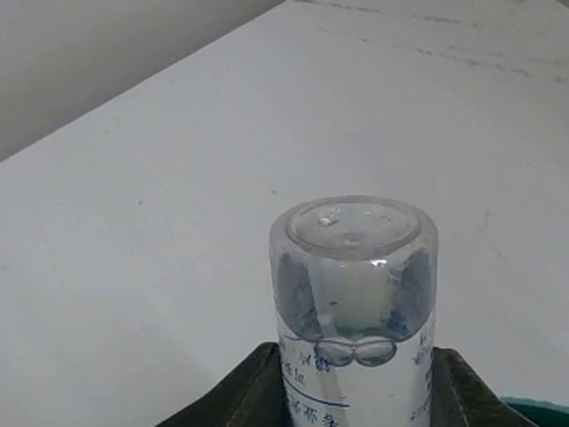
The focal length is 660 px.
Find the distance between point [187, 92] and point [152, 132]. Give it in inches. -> 1.3
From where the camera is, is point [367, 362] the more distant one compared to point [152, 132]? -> no
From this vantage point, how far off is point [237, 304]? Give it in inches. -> 12.5
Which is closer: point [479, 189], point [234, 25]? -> point [479, 189]
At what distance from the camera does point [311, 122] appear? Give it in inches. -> 15.0
